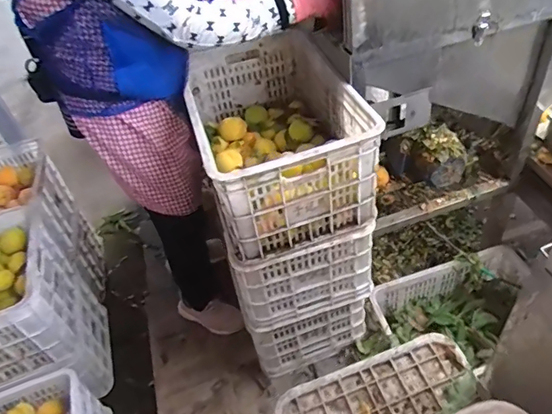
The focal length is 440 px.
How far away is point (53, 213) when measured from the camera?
1.426m

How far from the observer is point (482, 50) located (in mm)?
1034

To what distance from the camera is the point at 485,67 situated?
3.557ft

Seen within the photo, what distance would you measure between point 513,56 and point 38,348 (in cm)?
141.9

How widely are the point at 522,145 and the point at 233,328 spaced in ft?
3.594

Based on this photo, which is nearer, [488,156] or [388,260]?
[488,156]

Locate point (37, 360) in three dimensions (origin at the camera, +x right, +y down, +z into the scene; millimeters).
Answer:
(-612, 394, 1203)

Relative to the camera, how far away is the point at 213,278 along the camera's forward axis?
171.6 cm

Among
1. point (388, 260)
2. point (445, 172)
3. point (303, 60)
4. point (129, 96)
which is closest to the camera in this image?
point (129, 96)

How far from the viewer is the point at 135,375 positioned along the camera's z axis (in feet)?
5.593

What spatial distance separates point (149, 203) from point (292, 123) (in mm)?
437

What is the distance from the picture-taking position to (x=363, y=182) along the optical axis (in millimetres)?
925

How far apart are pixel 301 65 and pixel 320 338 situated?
807 mm

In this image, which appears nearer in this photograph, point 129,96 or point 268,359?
point 129,96

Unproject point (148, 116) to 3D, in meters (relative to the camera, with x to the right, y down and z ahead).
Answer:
(-0.290, -0.207, 1.015)

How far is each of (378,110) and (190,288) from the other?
3.322 ft

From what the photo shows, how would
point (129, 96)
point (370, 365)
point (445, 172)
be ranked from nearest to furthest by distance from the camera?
point (370, 365) < point (129, 96) < point (445, 172)

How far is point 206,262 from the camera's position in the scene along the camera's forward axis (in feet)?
5.589

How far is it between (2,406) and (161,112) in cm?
84.8

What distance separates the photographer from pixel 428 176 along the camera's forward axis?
4.559 ft

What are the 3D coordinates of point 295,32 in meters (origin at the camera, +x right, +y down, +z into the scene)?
(0.053, -0.484, 1.189)

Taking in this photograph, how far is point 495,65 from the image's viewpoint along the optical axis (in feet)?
3.556

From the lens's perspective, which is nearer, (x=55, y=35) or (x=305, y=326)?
(x=55, y=35)
